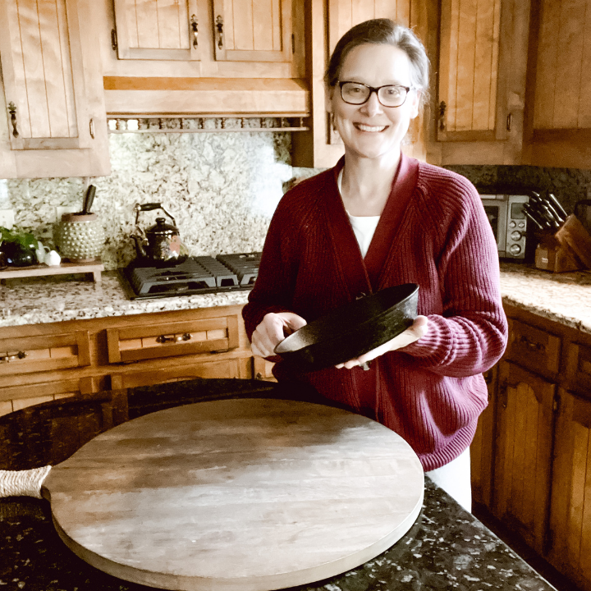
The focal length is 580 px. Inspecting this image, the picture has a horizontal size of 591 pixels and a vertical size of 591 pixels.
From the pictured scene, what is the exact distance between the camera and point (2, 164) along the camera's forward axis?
2.04 metres

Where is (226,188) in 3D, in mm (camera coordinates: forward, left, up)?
(2680, 315, 493)

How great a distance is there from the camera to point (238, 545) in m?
0.66

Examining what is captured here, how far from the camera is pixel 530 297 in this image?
1.95 meters

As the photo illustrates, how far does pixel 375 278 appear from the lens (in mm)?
1146

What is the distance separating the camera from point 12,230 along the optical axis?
235 centimetres

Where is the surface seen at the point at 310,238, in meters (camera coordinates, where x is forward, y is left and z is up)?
(1.20, -0.03, 0.12)

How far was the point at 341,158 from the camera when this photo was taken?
4.21 ft

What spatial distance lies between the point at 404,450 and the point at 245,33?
1.87 metres

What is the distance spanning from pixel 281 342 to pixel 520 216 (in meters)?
1.78

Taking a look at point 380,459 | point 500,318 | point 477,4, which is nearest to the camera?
point 380,459

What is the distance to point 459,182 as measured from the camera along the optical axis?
1146mm

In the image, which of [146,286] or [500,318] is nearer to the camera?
[500,318]

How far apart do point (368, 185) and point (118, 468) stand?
0.74 meters

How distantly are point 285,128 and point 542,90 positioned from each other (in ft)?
3.28

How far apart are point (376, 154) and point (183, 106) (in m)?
1.24

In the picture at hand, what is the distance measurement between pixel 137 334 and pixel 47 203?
78cm

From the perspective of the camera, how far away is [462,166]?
2.91 meters

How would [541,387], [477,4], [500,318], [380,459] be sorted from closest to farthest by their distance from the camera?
[380,459]
[500,318]
[541,387]
[477,4]

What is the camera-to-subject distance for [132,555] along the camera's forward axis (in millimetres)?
640

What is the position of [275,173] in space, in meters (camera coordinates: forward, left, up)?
(2.74, 0.09, 0.57)

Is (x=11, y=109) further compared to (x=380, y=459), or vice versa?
(x=11, y=109)
